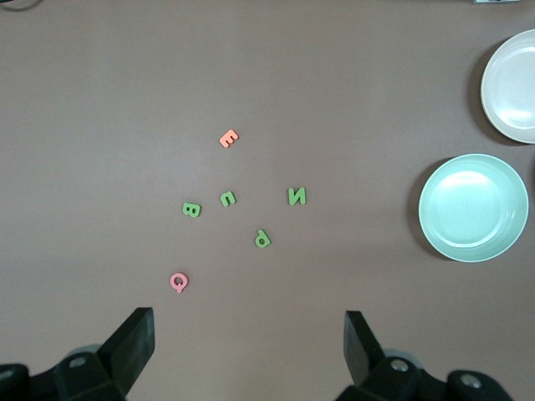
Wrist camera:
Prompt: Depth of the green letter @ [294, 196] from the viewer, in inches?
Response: Close to 24.2 inches.

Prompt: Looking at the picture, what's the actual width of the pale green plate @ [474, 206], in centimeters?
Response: Best guess: 19.6 centimeters.

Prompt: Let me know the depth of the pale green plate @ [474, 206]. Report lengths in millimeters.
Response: Looks like 604 millimeters.

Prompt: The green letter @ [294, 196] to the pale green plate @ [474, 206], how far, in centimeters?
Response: approx 33.8 centimeters

